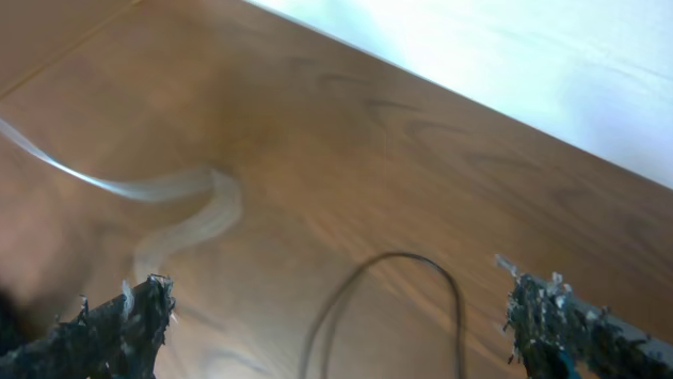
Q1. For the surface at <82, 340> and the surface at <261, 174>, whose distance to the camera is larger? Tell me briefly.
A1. The surface at <261, 174>.

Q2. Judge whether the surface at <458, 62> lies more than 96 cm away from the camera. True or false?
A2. False.

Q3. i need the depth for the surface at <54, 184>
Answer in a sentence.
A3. I'd estimate 63.9 cm.

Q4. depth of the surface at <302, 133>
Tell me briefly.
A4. 61.8 cm or so.

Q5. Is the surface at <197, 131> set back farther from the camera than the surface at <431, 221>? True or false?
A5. True.

